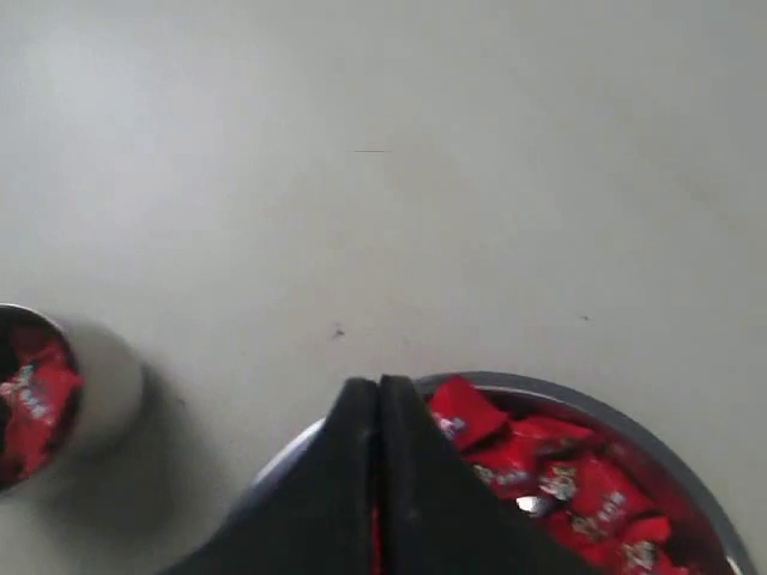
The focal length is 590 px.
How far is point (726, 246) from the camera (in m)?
0.310
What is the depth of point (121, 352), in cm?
24.4
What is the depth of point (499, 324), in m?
0.293
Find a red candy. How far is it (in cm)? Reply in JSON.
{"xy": [467, 418], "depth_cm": 23.8}
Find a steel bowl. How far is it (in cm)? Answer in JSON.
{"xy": [707, 542], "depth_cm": 24.5}
